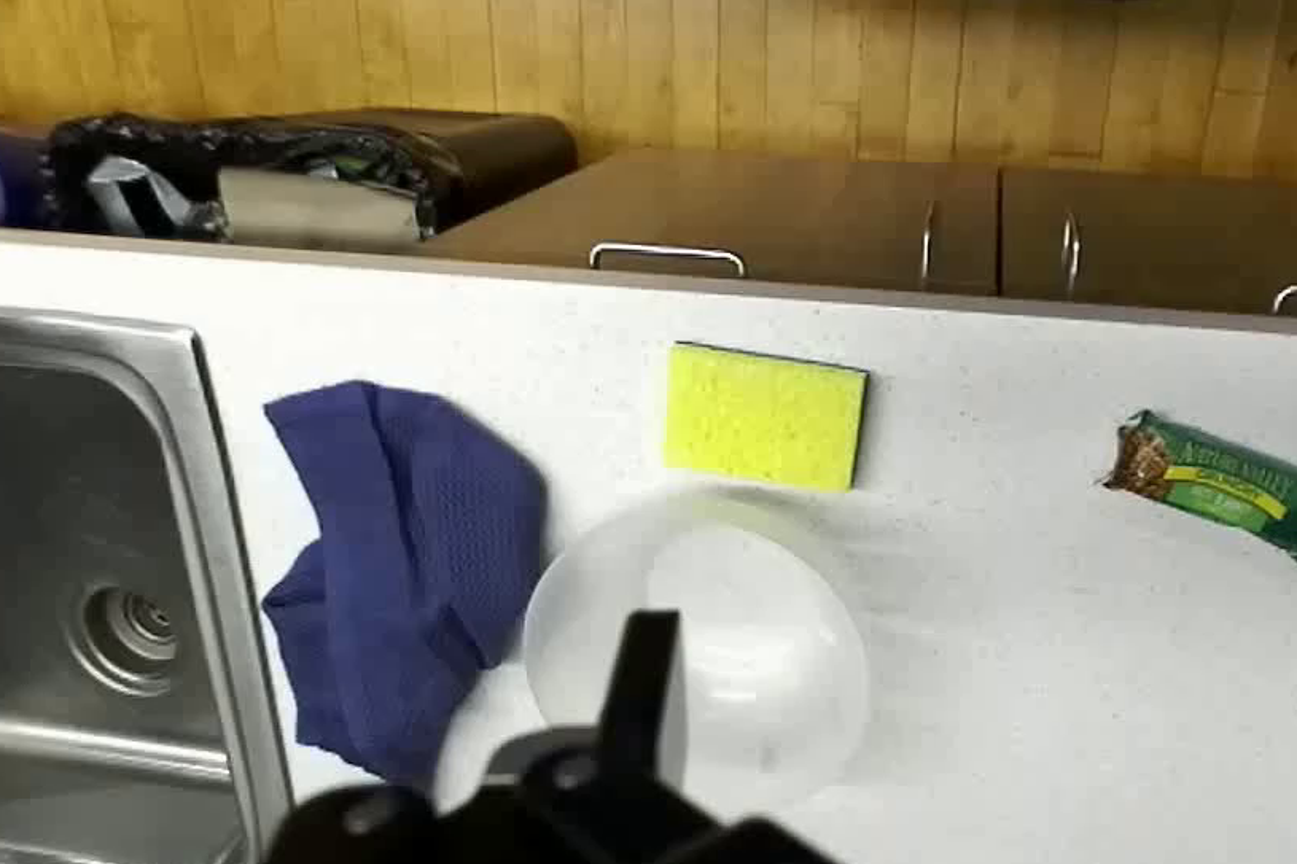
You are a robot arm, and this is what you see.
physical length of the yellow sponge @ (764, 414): 4.3 inches.
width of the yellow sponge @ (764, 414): 2.8 inches.
